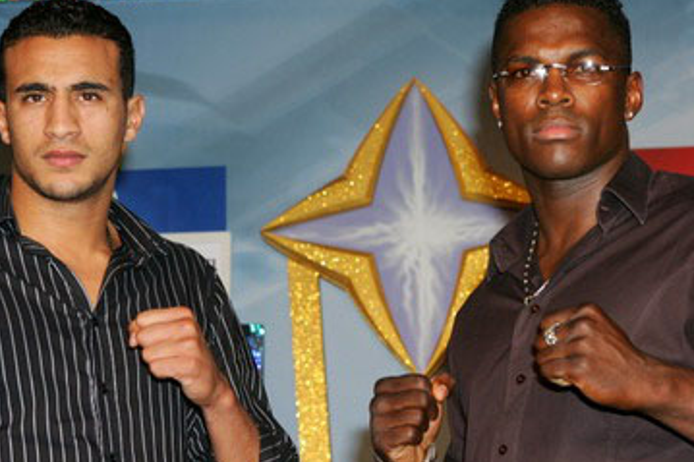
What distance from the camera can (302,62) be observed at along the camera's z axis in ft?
11.5

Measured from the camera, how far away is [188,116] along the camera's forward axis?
138 inches

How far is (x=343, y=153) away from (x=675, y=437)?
5.61 feet

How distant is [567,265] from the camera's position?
2009 millimetres

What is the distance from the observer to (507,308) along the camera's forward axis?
2129mm

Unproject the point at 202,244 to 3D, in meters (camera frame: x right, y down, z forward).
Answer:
(-0.34, 0.03, 3.39)

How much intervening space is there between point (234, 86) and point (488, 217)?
70cm

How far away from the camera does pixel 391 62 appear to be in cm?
346

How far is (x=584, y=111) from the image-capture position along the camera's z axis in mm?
2041

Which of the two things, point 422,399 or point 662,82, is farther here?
point 662,82

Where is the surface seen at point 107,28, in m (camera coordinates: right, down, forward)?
(-0.39, -0.33, 2.34)

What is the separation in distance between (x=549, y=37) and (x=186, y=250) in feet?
2.41

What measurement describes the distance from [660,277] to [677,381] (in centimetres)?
26

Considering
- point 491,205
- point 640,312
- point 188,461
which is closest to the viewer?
point 640,312

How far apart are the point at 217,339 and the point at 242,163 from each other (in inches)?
45.9

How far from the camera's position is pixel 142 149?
3.50 m

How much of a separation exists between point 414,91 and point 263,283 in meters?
0.58

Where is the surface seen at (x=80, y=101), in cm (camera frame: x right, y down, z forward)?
(-42, -20, 226)

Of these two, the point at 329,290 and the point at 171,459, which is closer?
the point at 171,459

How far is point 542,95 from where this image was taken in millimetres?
2040

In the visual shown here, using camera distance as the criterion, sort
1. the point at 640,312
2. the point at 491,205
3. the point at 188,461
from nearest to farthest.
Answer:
the point at 640,312 < the point at 188,461 < the point at 491,205

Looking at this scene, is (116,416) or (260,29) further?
(260,29)

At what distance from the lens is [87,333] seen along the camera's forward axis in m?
2.15
